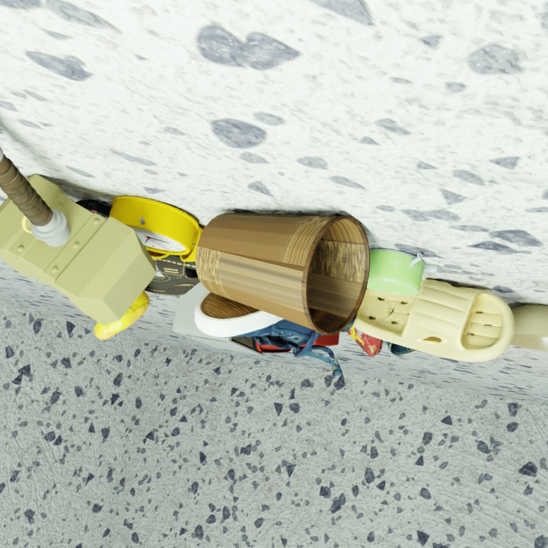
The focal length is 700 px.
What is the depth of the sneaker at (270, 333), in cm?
93.7
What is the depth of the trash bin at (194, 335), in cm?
141.7
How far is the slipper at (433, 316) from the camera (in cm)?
98.5
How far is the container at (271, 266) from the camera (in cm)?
80.6
